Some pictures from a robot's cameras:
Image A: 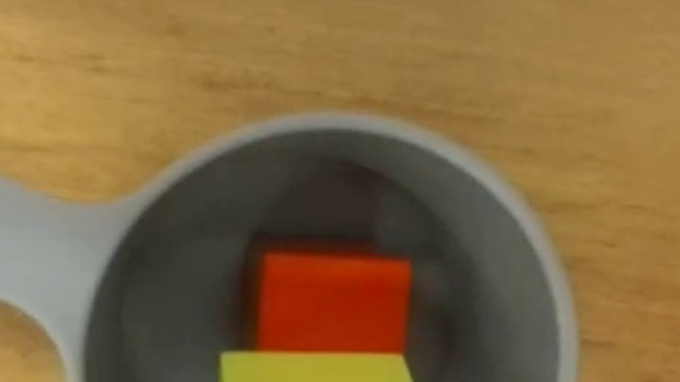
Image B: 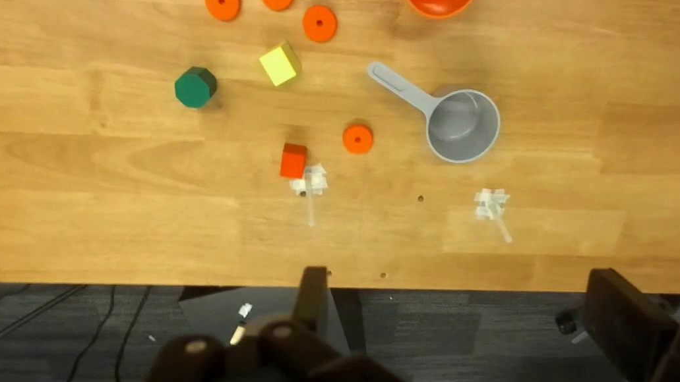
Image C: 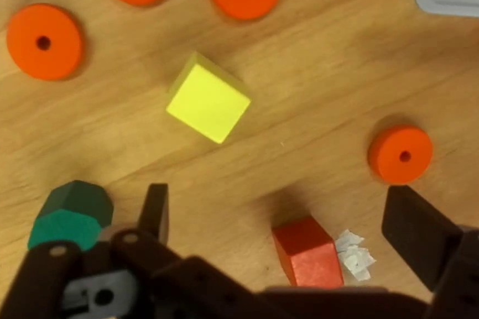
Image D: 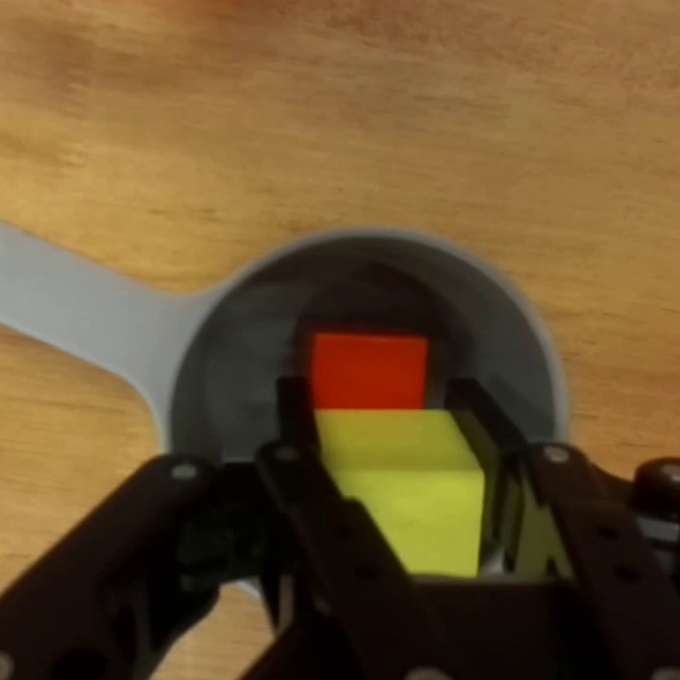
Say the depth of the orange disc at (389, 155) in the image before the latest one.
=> It's roughly 243 mm from the lens.
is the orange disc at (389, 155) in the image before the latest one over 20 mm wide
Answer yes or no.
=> Yes.
